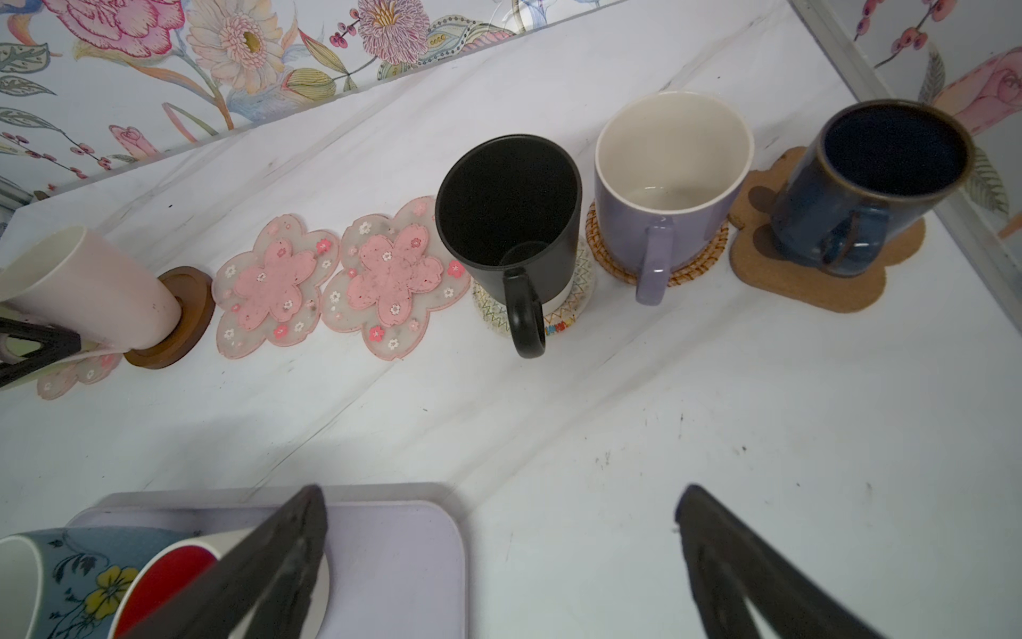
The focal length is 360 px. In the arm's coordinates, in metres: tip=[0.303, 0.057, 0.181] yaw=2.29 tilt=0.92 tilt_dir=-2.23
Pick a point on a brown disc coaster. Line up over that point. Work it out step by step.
Brown disc coaster: at (189, 316)
Spot straight below the gripper: (556, 488)
Gap right in the image ≈ -0.374 m
Gap up in the image ≈ 0.155 m
Image right, in the arm's axes = (cos(yaw), sin(yaw)) = (cos(2.29), sin(2.29)) = (-0.659, 0.752)
Image up, in the arm's axes = (-sin(yaw), cos(yaw)) = (-0.752, -0.659)
Move = gap right × image right + gap up × image up = -0.374 × (-0.659, 0.752) + 0.155 × (-0.752, -0.659) = (0.130, -0.383) m
Target = tip + move = (0.303, 0.057) + (0.130, -0.383) = (0.433, -0.326) m
Distance to move = √(0.130² + (-0.383)²) = 0.404 m
Already lined up (within 0.02 m)? 0.404 ≥ 0.02, so no
